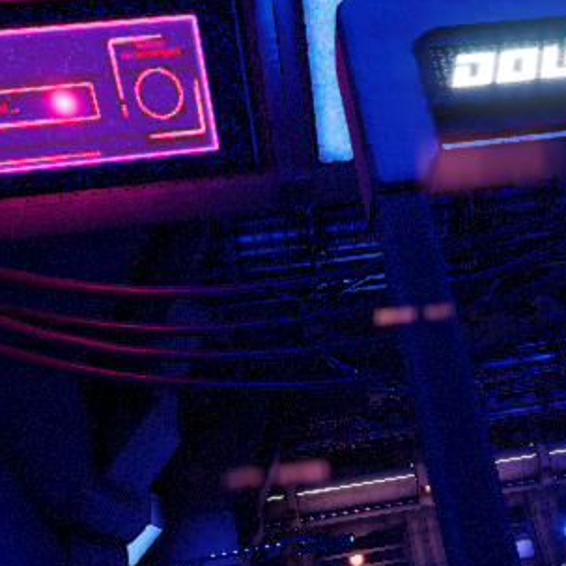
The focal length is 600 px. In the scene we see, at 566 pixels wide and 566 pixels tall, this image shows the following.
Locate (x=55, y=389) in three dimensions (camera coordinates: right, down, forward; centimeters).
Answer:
(-260, 130, 721)

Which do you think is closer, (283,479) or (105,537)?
(105,537)

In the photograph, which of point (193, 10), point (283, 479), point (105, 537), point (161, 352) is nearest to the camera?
point (161, 352)

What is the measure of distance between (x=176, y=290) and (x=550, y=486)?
21194 millimetres

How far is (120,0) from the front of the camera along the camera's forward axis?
16.9ft

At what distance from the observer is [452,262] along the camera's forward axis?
9397 millimetres

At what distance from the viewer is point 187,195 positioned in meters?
5.52

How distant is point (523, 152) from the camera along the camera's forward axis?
5.47m

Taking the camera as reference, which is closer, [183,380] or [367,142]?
[367,142]

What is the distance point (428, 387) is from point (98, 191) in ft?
13.6

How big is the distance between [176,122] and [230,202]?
30.5 inches

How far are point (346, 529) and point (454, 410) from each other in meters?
22.3

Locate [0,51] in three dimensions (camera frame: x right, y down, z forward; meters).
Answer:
(-2.09, -1.69, 5.23)

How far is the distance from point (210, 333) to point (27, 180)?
1.95m

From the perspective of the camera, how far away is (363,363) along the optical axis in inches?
684

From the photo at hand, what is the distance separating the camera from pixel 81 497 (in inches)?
266

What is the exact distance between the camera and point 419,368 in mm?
1948

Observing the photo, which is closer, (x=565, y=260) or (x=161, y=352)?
(x=161, y=352)

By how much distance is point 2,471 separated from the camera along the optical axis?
19.0 feet

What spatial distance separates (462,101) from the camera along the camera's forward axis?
2486 millimetres

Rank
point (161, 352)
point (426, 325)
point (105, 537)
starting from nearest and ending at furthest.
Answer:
point (426, 325) → point (161, 352) → point (105, 537)

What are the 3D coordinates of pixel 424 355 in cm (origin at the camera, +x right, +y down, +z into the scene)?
(49, 25, 197)

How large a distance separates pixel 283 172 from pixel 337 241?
409cm
